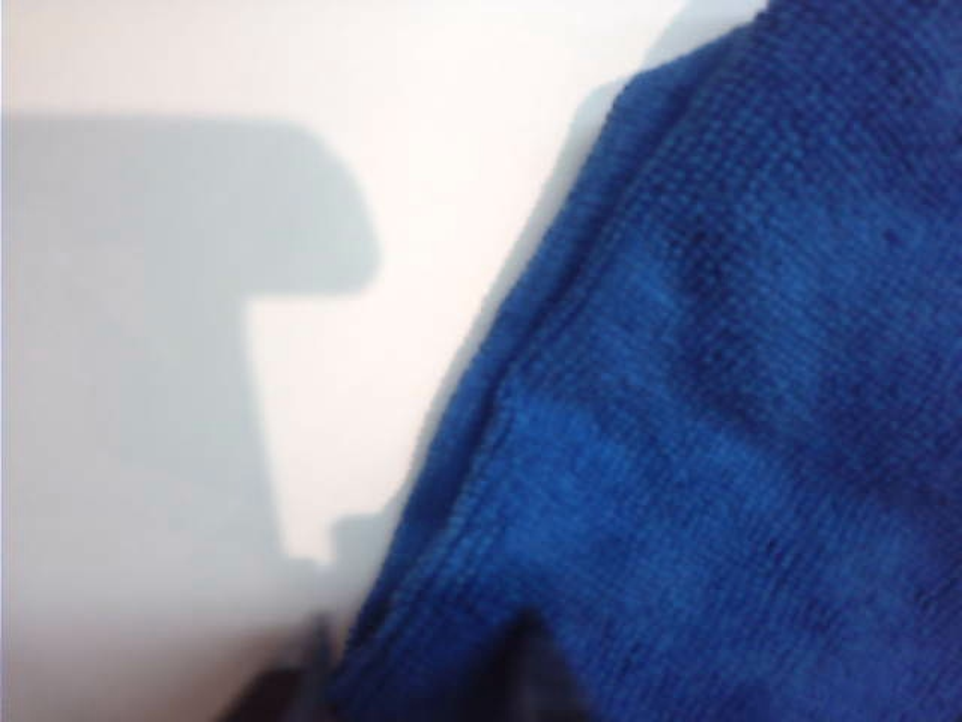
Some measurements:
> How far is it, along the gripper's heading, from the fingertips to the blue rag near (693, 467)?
0.023 m
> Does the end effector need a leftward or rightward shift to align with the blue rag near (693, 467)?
right
